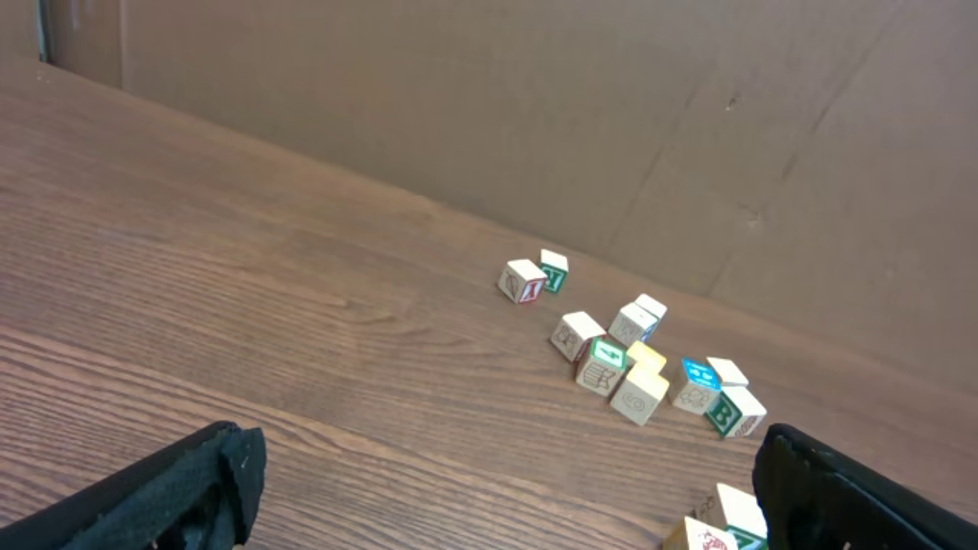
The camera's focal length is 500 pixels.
Identify whether the cube at (735, 414) is left or right of the gripper in the image.
right
How far forward until the jaws are level with the cube at (735, 414) in cm?
approx. 24.1cm
